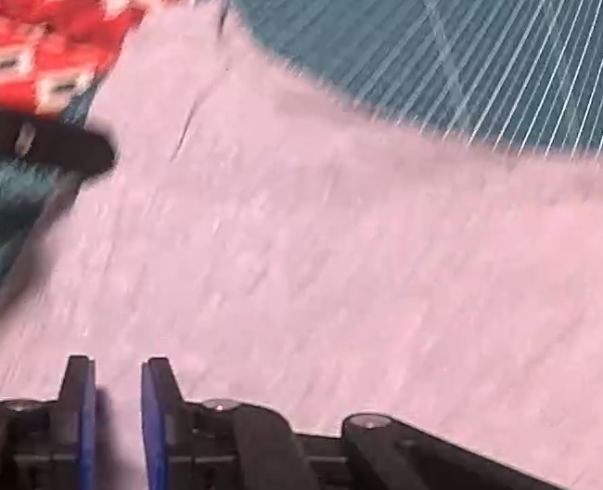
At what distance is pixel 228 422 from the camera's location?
9.6 centimetres

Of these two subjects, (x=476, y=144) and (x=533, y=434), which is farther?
(x=476, y=144)

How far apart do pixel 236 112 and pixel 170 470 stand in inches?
6.99

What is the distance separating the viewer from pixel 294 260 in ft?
0.677

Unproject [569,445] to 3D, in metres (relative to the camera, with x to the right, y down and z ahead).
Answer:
(0.070, 0.050, 0.160)

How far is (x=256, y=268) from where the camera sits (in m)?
0.204

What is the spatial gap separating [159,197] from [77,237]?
0.030m

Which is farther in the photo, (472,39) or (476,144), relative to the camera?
(472,39)

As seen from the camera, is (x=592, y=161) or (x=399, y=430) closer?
(x=399, y=430)

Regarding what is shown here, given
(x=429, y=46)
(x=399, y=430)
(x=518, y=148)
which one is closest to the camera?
(x=399, y=430)

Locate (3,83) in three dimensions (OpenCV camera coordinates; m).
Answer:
(-0.143, -0.079, 0.304)

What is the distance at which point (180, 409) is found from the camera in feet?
0.345

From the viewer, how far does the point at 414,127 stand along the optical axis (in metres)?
0.247

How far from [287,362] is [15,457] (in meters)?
0.105

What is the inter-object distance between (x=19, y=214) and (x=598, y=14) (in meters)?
0.299

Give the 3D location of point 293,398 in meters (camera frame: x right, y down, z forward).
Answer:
(-0.001, 0.039, 0.176)

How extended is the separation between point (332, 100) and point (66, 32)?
0.159 metres

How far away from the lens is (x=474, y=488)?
78 mm

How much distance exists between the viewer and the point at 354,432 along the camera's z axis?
0.092 meters

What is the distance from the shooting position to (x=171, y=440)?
0.095 m

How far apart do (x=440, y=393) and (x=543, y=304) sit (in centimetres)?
4.4

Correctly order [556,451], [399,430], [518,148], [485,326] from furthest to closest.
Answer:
[518,148] > [485,326] > [556,451] > [399,430]

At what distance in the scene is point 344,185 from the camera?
0.744ft
